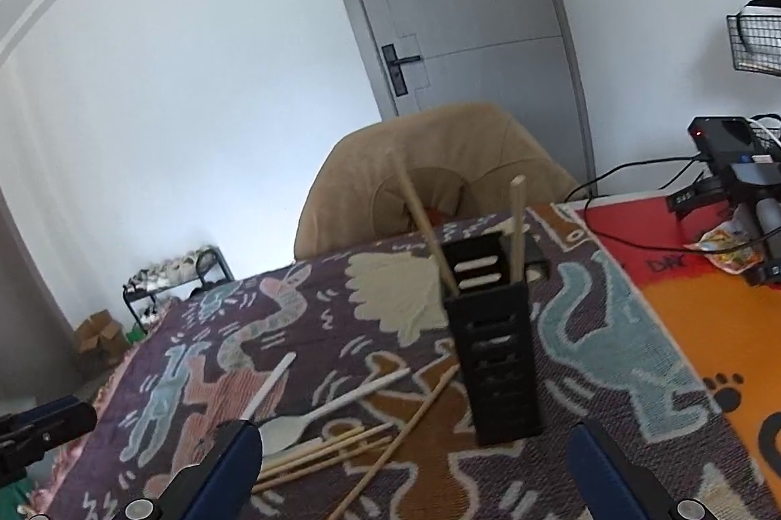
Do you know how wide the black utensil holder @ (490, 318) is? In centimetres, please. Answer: 4.4 cm
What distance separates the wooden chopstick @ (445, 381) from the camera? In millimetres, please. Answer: 338 mm
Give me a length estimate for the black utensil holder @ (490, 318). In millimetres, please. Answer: 141 mm
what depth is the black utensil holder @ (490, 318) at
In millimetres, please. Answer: 217 mm
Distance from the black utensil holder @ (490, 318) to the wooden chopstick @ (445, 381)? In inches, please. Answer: 5.2 in
